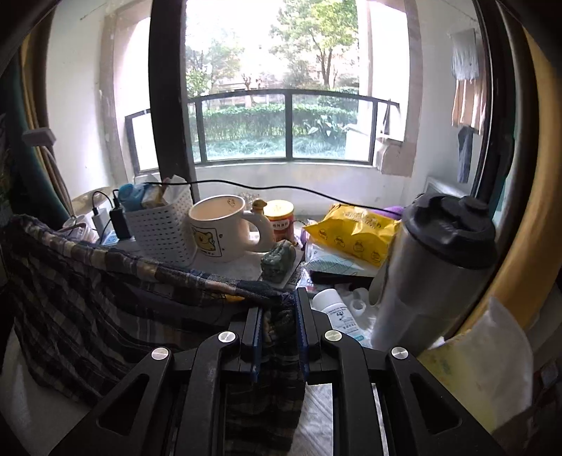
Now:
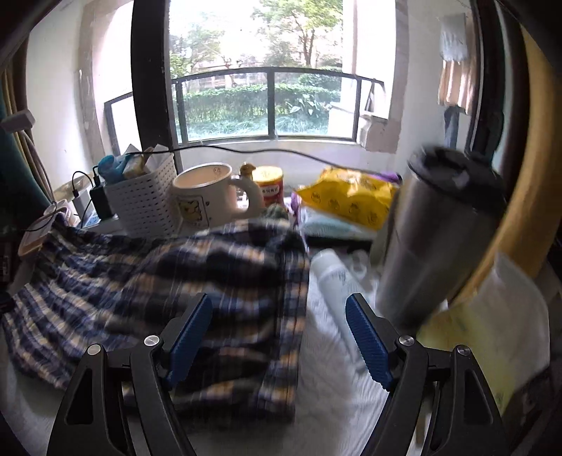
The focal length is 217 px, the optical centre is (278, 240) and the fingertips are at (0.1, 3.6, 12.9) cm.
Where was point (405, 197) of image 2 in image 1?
[398, 249]
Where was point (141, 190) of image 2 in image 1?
[158, 220]
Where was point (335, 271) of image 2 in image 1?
[333, 309]
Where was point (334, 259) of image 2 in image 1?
[335, 296]
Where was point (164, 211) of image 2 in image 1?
[180, 240]
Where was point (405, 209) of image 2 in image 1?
[397, 260]
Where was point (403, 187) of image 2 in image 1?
[397, 239]
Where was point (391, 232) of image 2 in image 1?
[387, 276]
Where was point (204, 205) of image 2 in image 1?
[218, 237]
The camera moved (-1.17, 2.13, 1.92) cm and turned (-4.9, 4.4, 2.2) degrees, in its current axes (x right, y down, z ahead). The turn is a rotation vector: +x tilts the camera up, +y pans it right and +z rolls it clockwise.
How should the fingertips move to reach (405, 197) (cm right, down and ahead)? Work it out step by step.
Match in image 1: (398, 249)
Lens distortion: too large to triangulate
Estimated depth ≈ 13.6 cm
Right of the camera ≈ 9.2 cm
Down from the camera ≈ -3.1 cm
From the fingertips = (right, down, depth) - fingertips = (9.2, -3.1, 13.6) - (0.1, 3.6, 12.9) = (9.1, -6.7, 0.7) cm
Between the fingers? no
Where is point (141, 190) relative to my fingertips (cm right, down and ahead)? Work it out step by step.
Match in image 1: (158, 220)
Lens distortion: too large to triangulate
Estimated depth ≈ 24.7 cm
Right of the camera ≈ -18.8 cm
Down from the camera ≈ -6.8 cm
From the fingertips = (right, down, depth) - fingertips = (-18.8, -6.8, 24.7) - (0.1, 3.6, 12.9) = (-18.9, -10.4, 11.8) cm
Between the fingers? no
